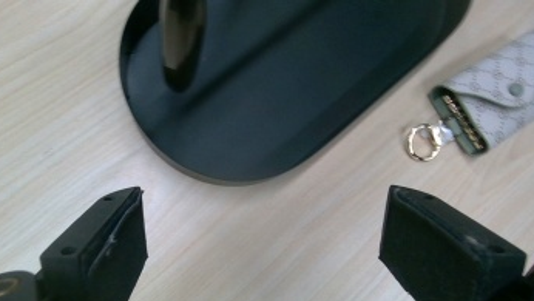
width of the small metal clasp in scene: 27 mm
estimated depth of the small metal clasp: 258 mm
